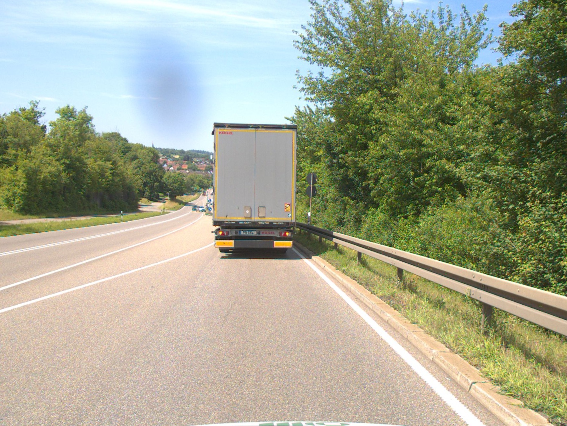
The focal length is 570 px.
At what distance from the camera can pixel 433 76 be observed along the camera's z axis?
1823 cm

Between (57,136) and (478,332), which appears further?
(57,136)

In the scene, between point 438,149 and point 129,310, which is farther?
point 438,149

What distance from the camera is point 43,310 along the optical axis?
27.3 feet

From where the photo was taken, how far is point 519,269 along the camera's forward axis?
10.5 m

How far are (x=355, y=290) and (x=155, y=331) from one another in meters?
4.59

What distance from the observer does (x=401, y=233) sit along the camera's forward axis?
19.0 m

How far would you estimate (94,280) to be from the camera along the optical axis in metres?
11.9

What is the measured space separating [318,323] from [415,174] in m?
13.5

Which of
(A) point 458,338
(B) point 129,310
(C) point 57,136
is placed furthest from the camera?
(C) point 57,136

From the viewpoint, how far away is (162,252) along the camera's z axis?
1912 cm

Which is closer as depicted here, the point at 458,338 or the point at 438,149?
the point at 458,338

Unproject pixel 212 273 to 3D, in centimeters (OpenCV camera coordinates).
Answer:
(-169, 137, 1356)

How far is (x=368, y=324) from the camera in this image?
7.70 m

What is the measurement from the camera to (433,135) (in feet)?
53.6

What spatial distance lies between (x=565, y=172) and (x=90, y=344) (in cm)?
779

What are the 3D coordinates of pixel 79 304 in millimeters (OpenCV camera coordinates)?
(-3229, 1377, 9012)

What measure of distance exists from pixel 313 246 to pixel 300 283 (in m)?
9.65

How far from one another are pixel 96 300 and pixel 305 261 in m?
8.47

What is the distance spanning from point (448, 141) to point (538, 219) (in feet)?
22.3

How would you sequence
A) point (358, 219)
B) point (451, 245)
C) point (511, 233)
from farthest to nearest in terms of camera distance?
point (358, 219)
point (451, 245)
point (511, 233)

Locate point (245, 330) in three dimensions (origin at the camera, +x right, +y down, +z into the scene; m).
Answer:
(-0.49, 1.42, 7.30)

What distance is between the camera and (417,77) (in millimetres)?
18607
